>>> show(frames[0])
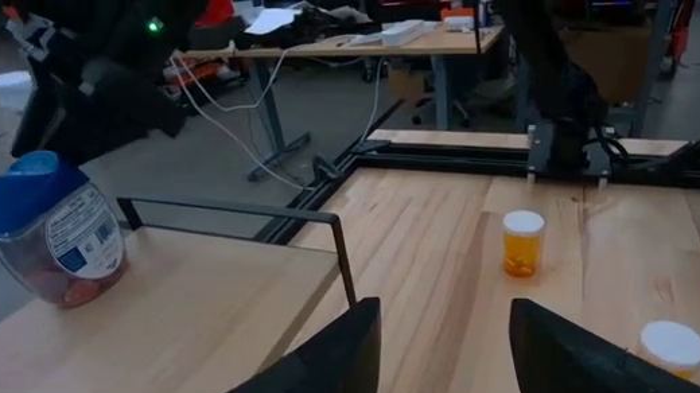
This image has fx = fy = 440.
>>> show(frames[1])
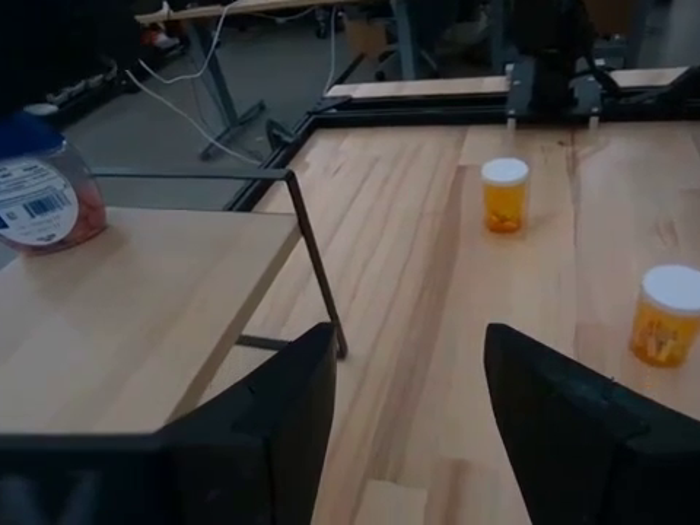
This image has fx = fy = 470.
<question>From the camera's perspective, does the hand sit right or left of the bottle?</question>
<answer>Right.</answer>
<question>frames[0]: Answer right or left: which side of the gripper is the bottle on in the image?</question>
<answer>Left.</answer>
